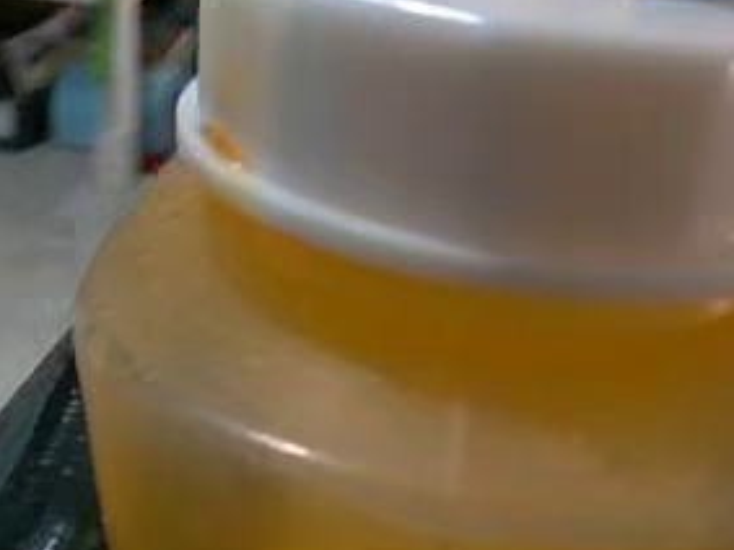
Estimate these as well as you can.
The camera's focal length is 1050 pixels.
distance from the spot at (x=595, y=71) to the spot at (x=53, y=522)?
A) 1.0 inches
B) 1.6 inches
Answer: B
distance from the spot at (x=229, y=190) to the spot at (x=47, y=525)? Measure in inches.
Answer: 0.8 inches
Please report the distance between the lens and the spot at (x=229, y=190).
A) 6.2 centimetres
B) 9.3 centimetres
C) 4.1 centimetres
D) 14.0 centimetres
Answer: A
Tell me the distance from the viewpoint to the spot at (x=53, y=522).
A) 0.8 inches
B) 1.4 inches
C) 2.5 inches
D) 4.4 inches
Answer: C
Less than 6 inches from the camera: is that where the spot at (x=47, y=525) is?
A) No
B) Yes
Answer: B
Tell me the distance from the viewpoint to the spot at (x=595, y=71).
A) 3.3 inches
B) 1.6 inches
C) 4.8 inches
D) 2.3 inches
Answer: D
